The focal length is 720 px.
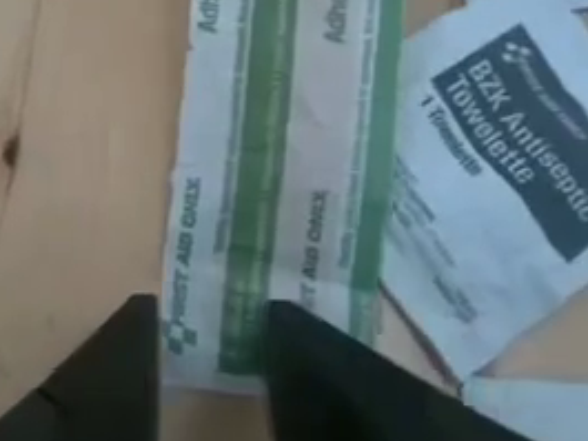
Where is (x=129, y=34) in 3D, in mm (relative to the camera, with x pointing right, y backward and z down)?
(-25, -108, -29)

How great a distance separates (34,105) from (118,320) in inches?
1.35

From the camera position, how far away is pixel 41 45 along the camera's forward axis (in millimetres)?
103

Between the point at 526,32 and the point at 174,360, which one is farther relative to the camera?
the point at 526,32

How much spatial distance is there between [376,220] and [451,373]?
24mm

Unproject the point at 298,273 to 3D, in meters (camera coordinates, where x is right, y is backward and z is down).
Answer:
(0.000, -0.107, 0.008)

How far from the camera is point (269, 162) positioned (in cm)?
10.9

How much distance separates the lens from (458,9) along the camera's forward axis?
124mm

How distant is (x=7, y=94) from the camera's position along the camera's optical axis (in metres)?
0.100

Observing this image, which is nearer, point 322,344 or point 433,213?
point 322,344

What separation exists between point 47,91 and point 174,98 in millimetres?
19

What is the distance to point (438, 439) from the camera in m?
0.069

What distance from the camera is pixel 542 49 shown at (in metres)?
0.126

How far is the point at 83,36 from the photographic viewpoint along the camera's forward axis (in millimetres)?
105

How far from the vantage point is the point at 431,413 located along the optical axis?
74 millimetres

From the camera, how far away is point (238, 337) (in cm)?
10.3

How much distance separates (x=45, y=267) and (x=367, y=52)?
59mm

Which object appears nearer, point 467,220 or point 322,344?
point 322,344

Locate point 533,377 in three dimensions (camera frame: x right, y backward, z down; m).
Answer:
(0.033, -0.112, 0.022)

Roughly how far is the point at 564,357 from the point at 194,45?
7.1 centimetres
